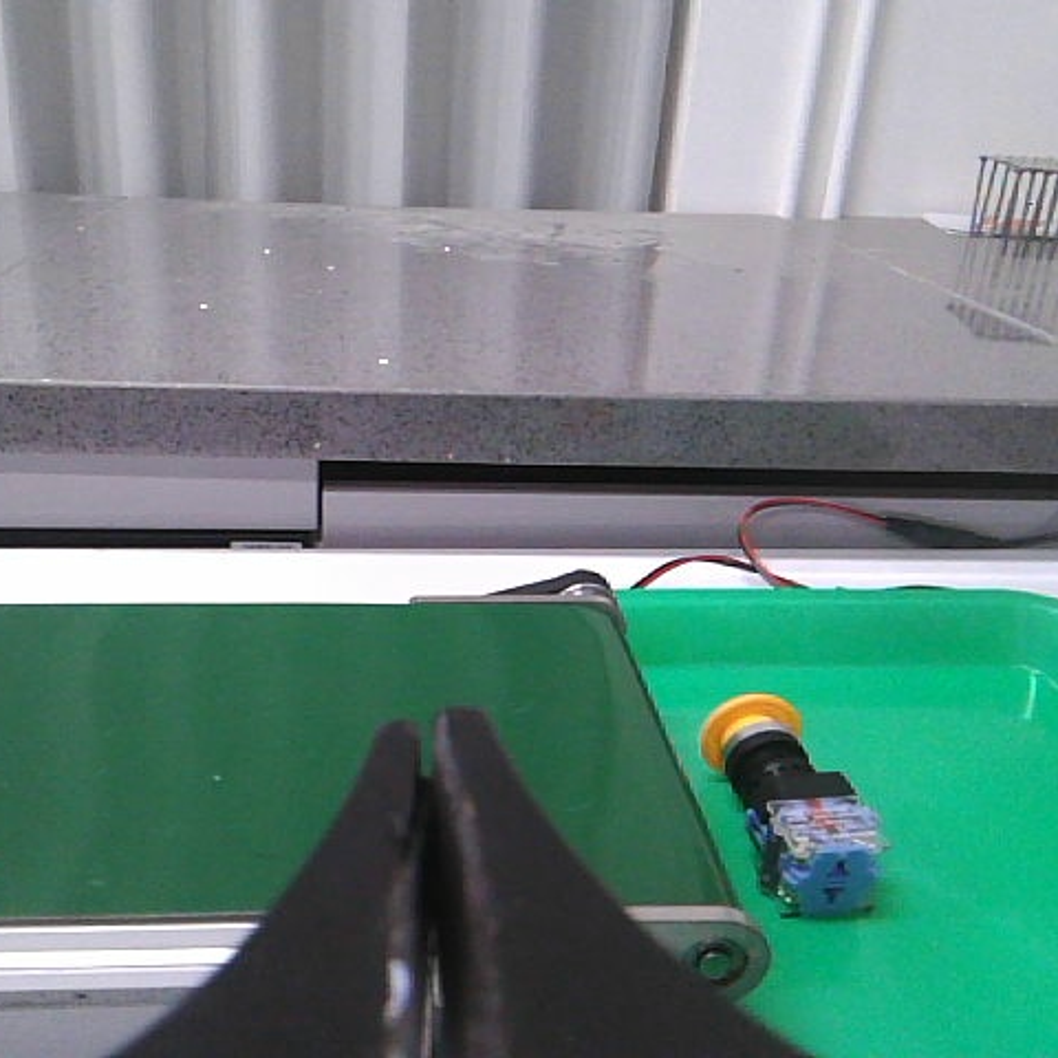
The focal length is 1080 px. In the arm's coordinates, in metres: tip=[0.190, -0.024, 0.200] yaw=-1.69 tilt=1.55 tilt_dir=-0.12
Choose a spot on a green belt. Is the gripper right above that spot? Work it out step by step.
Green belt: at (164, 748)
Spot straight below the gripper: below the picture
Offset right in the picture ~ -0.075 m
Offset up in the picture ~ 0.169 m
Picture right, in the arm's axes = (cos(yaw), sin(yaw)) = (cos(-1.69), sin(-1.69)) = (-0.119, -0.993)
Picture up, in the arm's axes = (-sin(yaw), cos(yaw)) = (0.993, -0.119)
Move = offset right * picture right + offset up * picture up = -0.075 * (-0.119, -0.993) + 0.169 * (0.993, -0.119) = (0.177, 0.054) m
Target = tip + move = (0.190, -0.024) + (0.177, 0.054) = (0.367, 0.030) m
Distance to move = sqrt(0.177**2 + 0.054**2) = 0.185 m
Lined up (within 0.02 m)? 0.185 >= 0.02, so no
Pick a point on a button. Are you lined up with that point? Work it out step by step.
Button: at (785, 799)
Spot straight below the gripper: below the picture
Offset right in the picture ~ 0.118 m
Offset up in the picture ~ 0.198 m
Picture right, in the arm's axes = (cos(yaw), sin(yaw)) = (cos(-1.69), sin(-1.69)) = (-0.119, -0.993)
Picture up, in the arm's axes = (-sin(yaw), cos(yaw)) = (0.993, -0.119)
Move = offset right * picture right + offset up * picture up = 0.118 * (-0.119, -0.993) + 0.198 * (0.993, -0.119) = (0.183, -0.141) m
Target = tip + move = (0.190, -0.024) + (0.183, -0.141) = (0.373, -0.165) m
Distance to move = sqrt(0.183**2 + (-0.141)**2) = 0.231 m
Lined up (within 0.02 m)? 0.231 >= 0.02, so no
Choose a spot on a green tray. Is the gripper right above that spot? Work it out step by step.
Green tray: at (1001, 728)
Spot straight below the gripper: below the picture
Offset right in the picture ~ 0.236 m
Offset up in the picture ~ 0.285 m
Picture right, in the arm's axes = (cos(yaw), sin(yaw)) = (cos(-1.69), sin(-1.69)) = (-0.119, -0.993)
Picture up, in the arm's axes = (-sin(yaw), cos(yaw)) = (0.993, -0.119)
Move = offset right * picture right + offset up * picture up = 0.236 * (-0.119, -0.993) + 0.285 * (0.993, -0.119) = (0.255, -0.268) m
Target = tip + move = (0.190, -0.024) + (0.255, -0.268) = (0.445, -0.292) m
Distance to move = sqrt(0.255**2 + (-0.268)**2) = 0.370 m
Lined up (within 0.02 m)? 0.370 >= 0.02, so no
